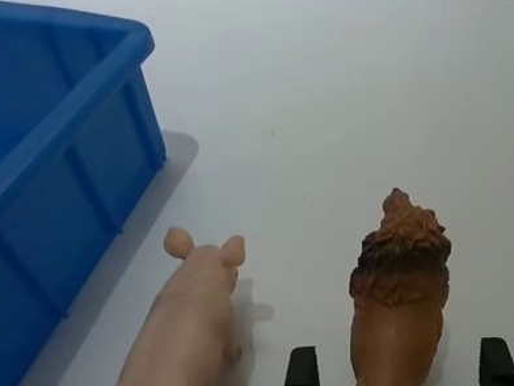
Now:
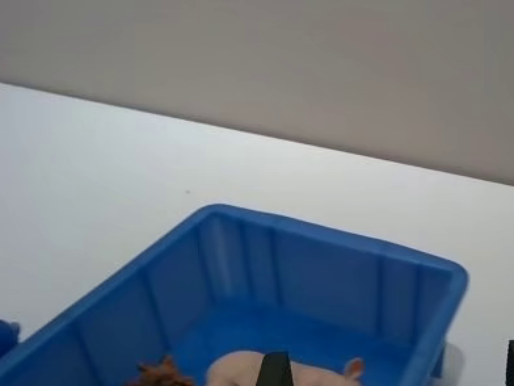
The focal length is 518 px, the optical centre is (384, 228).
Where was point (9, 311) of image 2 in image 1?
out of view
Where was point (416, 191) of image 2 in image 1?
out of view
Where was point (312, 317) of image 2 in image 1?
[11, 123]
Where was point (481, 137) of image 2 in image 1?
out of view
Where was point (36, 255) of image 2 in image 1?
out of view
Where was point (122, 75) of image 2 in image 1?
out of view
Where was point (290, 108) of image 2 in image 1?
out of view
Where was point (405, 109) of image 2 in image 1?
out of view
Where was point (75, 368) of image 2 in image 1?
out of view
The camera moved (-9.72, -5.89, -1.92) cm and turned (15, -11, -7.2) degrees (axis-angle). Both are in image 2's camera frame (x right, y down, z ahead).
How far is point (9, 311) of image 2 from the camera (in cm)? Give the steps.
Match in image 1: out of view, so can't triangulate
Depth by eye ≈ 36.3 cm
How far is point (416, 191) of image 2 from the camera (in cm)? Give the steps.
Match in image 1: out of view, so can't triangulate
Depth by eye ≈ 49.3 cm
